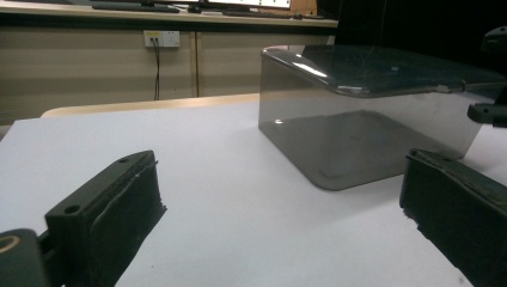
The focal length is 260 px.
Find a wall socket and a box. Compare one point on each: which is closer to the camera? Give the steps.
Wall socket: pixel (168, 37), depth ≈ 130.1 cm
Box: pixel (361, 103), depth ≈ 20.2 cm
Comparison: 20.2 < 130.1
Closer: box
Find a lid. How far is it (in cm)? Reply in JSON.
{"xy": [360, 71], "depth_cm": 23.3}
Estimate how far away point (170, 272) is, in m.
0.166
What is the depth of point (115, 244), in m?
0.066
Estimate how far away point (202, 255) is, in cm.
17.8
